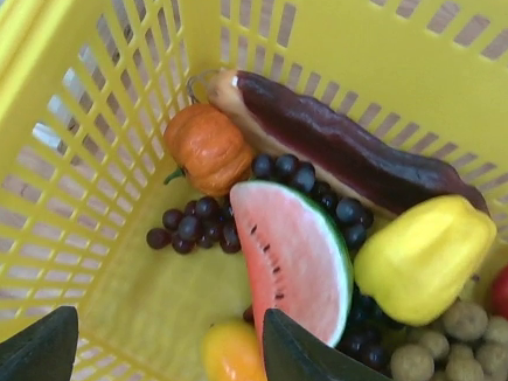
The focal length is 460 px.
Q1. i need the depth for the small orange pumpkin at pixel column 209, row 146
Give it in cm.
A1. 35.1 cm

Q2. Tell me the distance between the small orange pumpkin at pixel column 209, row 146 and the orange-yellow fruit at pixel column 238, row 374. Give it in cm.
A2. 17.9 cm

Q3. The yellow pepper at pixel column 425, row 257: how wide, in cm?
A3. 9.1 cm

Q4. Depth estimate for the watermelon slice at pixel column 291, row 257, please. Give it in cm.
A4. 32.3 cm

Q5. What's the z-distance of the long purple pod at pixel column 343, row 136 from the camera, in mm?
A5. 344 mm

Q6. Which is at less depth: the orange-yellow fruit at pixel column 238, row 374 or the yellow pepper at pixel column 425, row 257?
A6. The yellow pepper

